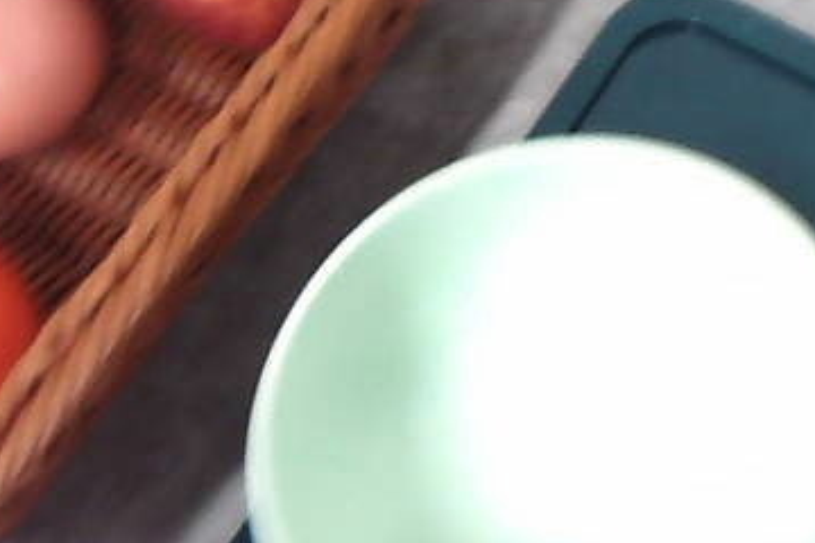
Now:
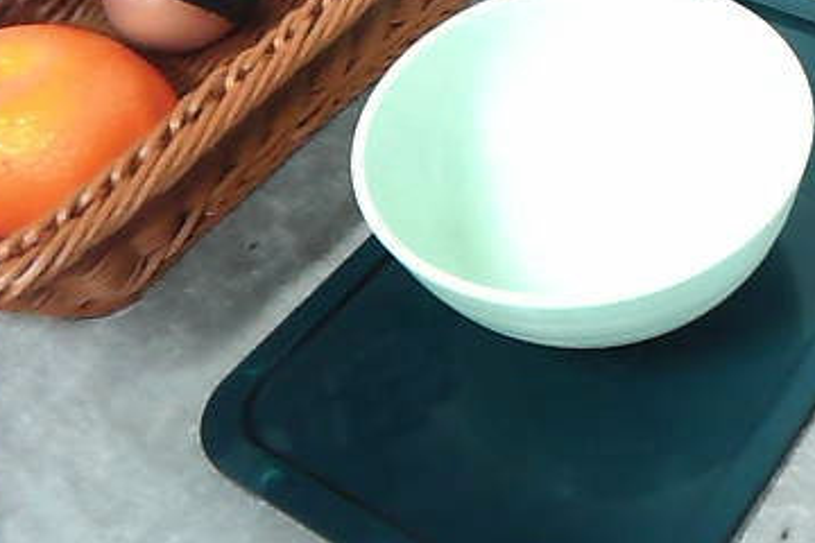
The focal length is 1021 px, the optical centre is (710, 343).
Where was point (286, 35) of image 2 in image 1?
[142, 242]
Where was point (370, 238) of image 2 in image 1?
hidden
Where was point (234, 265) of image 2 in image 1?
[131, 479]
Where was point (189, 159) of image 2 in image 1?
[33, 454]
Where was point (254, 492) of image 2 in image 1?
out of view
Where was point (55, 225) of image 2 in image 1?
out of view
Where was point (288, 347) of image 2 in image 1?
out of view
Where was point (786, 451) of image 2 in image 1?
out of view
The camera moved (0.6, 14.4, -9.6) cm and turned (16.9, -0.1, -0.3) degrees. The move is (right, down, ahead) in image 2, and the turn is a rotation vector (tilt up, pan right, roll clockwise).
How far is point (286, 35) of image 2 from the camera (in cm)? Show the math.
Same point in image 1: (142, 242)
Lens distortion: small
Without the rotation = (142, 242) rotated by (-16.9, 0.1, 0.3) degrees = (136, 543)
Disparity in y = 543 − 35 = 508 px
Pixels from centre = 543 − 343 = 200 px
Depth = (focal length × move down − pixels from centre × move ahead) / disparity = (1021 × 14.4 − 200 × (-9.6)) / 508 = (14702.4 − (-1920)) / 508 = 16622.4 / 508 = 32.7 cm
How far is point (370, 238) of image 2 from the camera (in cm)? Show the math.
Same point in image 1: hidden, so can't triangulate
Estimated depth ≈ 35.4 cm
